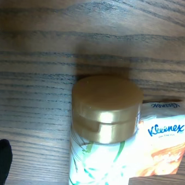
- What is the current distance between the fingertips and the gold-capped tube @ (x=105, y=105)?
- My estimate: 2.5 centimeters.
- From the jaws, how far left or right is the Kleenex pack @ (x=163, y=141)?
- Around 5.3 centimeters right.
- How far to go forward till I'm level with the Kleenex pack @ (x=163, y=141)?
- Close to 4.2 centimeters.
